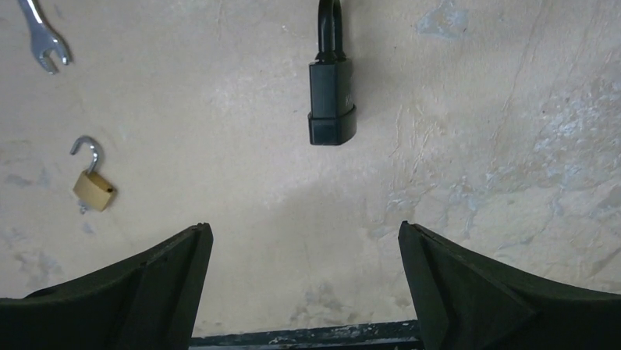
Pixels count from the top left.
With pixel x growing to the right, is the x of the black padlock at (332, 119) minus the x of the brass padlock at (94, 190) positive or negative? positive
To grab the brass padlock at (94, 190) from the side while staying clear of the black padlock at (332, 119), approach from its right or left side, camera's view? left
